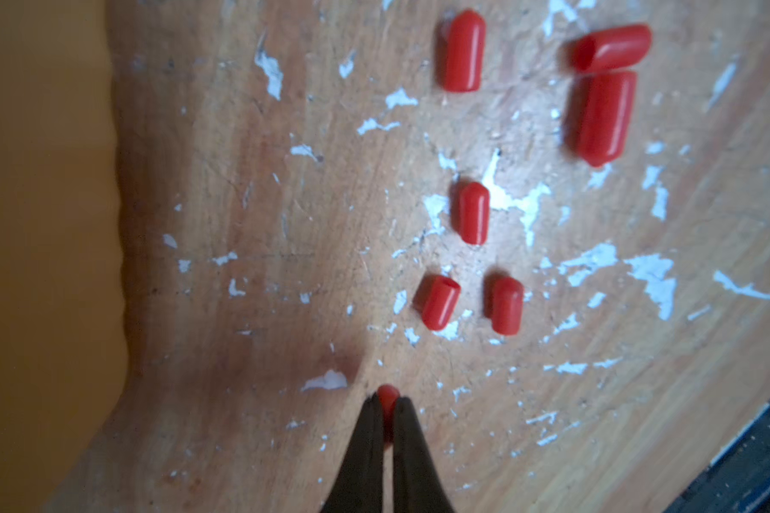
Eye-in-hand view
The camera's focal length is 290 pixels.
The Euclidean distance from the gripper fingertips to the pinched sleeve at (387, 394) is 0.5 centimeters.
